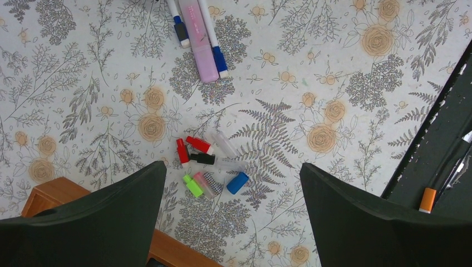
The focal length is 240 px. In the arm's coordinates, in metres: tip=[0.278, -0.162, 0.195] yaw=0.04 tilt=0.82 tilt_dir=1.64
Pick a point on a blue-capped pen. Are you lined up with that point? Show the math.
Blue-capped pen: pixel (221, 67)
Spot straight below the gripper: (240, 141)
Error right in the picture ~ -0.023 m
Error up in the picture ~ 0.100 m
Picture right, in the arm's axes = (cos(yaw), sin(yaw)) = (cos(0.04), sin(0.04)) = (0.999, 0.040)
Picture up, in the arm's axes = (-sin(yaw), cos(yaw)) = (-0.040, 0.999)
Move = error right * picture right + error up * picture up = -0.023 * (0.999, 0.040) + 0.100 * (-0.040, 0.999) = (-0.027, 0.099) m
Goal = tip + move = (0.278, -0.162) + (-0.027, 0.099) = (0.251, -0.063) m
Length of the move = sqrt((-0.027)**2 + 0.099**2) = 0.103 m
Lined up (within 0.02 m)? 0.103 >= 0.02, so no
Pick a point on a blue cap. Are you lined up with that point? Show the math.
Blue cap: pixel (240, 180)
Spot straight below the gripper: (240, 141)
Error right in the picture ~ 0.001 m
Error up in the picture ~ -0.052 m
Picture right, in the arm's axes = (cos(yaw), sin(yaw)) = (cos(0.04), sin(0.04)) = (0.999, 0.040)
Picture up, in the arm's axes = (-sin(yaw), cos(yaw)) = (-0.040, 0.999)
Move = error right * picture right + error up * picture up = 0.001 * (0.999, 0.040) + (-0.052) * (-0.040, 0.999) = (0.003, -0.052) m
Goal = tip + move = (0.278, -0.162) + (0.003, -0.052) = (0.281, -0.214) m
Length of the move = sqrt(0.003**2 + (-0.052)**2) = 0.052 m
Lined up (within 0.02 m)? 0.052 >= 0.02, so no
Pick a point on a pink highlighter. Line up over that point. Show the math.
Pink highlighter: pixel (192, 26)
Spot straight below the gripper: (240, 141)
Error right in the picture ~ -0.060 m
Error up in the picture ~ 0.150 m
Picture right, in the arm's axes = (cos(yaw), sin(yaw)) = (cos(0.04), sin(0.04)) = (0.999, 0.040)
Picture up, in the arm's axes = (-sin(yaw), cos(yaw)) = (-0.040, 0.999)
Move = error right * picture right + error up * picture up = -0.060 * (0.999, 0.040) + 0.150 * (-0.040, 0.999) = (-0.066, 0.147) m
Goal = tip + move = (0.278, -0.162) + (-0.066, 0.147) = (0.212, -0.015) m
Length of the move = sqrt((-0.066)**2 + 0.147**2) = 0.161 m
Lined up before moving (within 0.02 m)? 0.161 >= 0.02, so no
